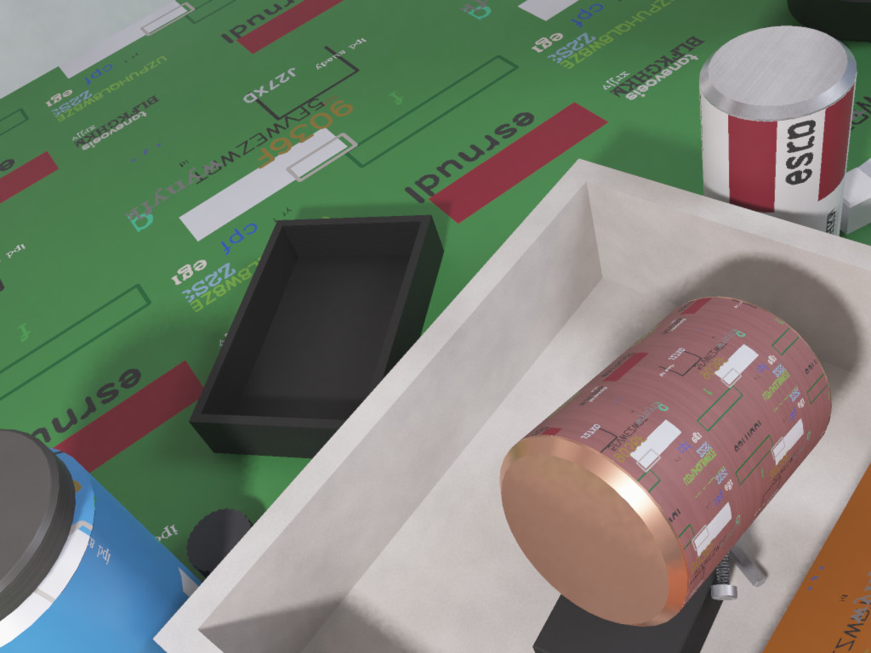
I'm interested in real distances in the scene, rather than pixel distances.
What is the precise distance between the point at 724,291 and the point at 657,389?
0.17m

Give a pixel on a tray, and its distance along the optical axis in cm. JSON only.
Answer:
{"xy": [317, 332], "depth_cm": 53.9}

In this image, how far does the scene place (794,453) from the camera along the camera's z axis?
31.8 centimetres

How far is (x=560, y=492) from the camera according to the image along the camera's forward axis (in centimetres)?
29.3

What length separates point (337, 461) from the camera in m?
0.39

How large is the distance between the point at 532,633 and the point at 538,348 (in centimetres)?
15.1

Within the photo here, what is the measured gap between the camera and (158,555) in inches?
15.00

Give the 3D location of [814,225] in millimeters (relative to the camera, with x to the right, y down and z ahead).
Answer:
(182, -48, 438)

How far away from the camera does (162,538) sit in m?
0.48

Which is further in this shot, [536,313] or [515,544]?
[536,313]

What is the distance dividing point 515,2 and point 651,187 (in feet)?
1.11

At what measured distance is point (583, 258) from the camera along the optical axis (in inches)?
19.12

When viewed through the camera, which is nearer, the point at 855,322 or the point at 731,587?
the point at 731,587

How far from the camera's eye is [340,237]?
1.847 feet

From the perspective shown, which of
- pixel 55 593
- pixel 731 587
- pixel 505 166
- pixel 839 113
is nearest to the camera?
pixel 55 593

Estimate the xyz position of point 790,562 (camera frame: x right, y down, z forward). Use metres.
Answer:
(0.149, 0.099, 0.384)

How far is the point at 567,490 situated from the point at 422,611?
15.1 centimetres

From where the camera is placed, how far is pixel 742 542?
0.40 metres
